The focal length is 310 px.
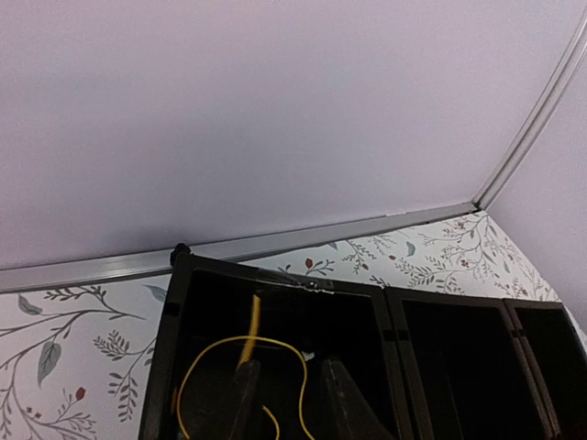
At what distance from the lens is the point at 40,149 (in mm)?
151

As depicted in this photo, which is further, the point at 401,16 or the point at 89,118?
the point at 401,16

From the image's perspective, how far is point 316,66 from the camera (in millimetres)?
206

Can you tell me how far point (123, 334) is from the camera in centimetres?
18.2

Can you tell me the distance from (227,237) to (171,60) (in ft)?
0.591

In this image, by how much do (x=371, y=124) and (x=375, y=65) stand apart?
6.1 centimetres

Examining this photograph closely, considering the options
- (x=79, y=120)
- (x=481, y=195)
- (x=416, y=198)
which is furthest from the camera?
(x=481, y=195)

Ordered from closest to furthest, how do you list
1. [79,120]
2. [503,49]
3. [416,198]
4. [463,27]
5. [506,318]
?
[79,120] < [506,318] < [463,27] < [503,49] < [416,198]

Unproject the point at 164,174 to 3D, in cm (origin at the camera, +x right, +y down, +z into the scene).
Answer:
(-9.2, -3.0, 21.4)

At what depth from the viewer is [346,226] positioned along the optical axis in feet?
1.176

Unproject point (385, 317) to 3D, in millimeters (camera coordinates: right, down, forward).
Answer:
(53, 57, 162)

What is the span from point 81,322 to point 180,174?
131mm

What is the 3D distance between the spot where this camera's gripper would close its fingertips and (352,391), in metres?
0.029

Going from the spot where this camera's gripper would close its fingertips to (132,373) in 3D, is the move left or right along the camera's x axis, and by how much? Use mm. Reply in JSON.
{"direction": "left", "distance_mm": 102}

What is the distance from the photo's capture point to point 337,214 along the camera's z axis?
0.356 metres

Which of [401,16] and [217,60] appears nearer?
[217,60]

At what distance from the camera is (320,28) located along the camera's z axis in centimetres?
18.4

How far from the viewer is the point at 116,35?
0.132m

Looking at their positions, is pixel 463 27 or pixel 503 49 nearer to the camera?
pixel 463 27

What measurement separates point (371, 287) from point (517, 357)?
12.8cm

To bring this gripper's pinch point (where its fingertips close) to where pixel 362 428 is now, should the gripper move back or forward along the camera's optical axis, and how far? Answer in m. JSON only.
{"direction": "back", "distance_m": 0.036}

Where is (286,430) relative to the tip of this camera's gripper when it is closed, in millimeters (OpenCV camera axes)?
(-3, 84, 72)

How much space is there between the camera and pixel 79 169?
0.575ft

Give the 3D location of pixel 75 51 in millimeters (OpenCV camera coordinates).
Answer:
(-116, -89, 126)

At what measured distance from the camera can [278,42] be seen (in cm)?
18.0

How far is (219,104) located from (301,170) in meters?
0.105

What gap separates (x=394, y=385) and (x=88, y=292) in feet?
0.689
